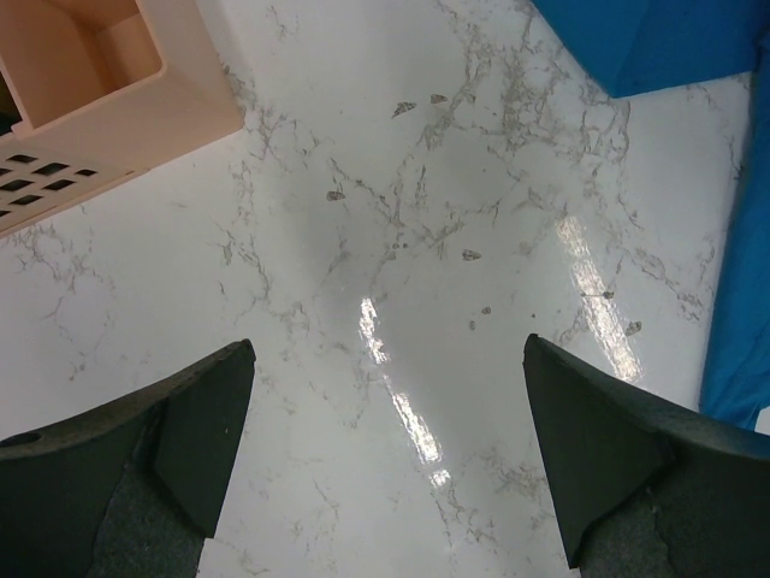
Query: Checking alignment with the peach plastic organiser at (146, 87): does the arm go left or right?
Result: Left, no doubt.
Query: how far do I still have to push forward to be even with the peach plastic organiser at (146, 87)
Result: The peach plastic organiser at (146, 87) is 10.2 centimetres ahead.
